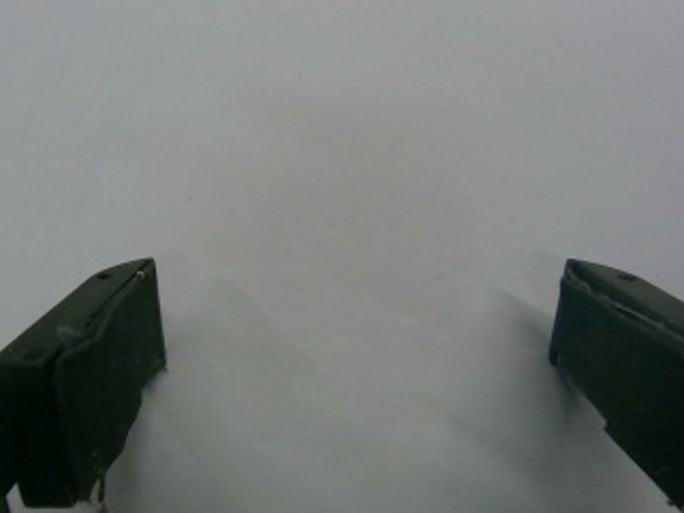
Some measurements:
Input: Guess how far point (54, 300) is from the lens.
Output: 11.2 cm
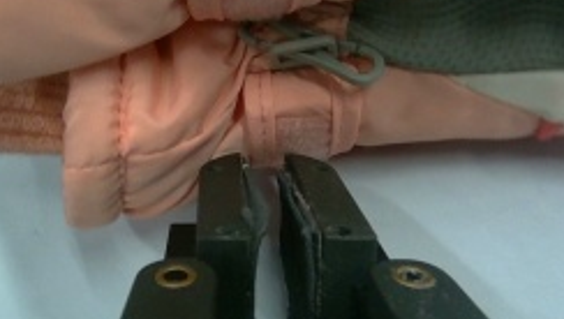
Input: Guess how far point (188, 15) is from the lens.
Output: 10.4 cm
